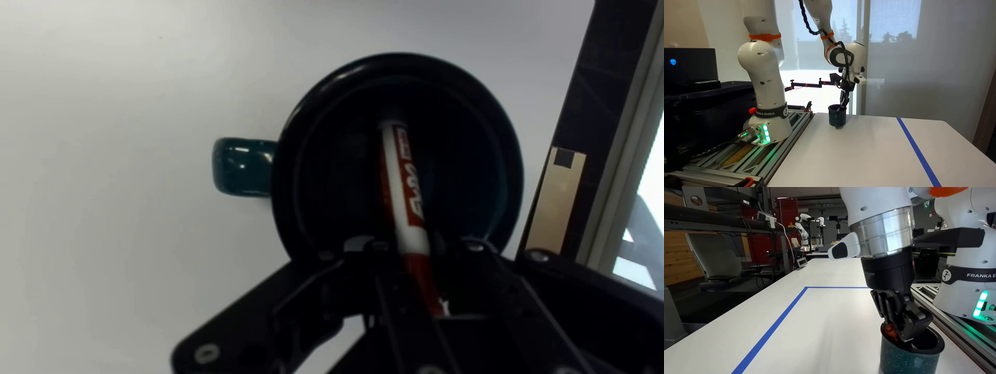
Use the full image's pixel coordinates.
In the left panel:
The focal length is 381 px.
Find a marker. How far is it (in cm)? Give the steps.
Pixel: (397, 177)
Edges: (393, 222), (423, 216)
Span in the image = sqrt((423 - 393)^2 + (222 - 216)^2) = 31 px
True span ≈ 1.2 cm
Distance from the camera = focal length * true span / span in the image = 381 * 1.2 / 31 = 14.7 cm
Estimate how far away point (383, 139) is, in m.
0.173
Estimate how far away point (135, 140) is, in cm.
22.8
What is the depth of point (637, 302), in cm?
9.8
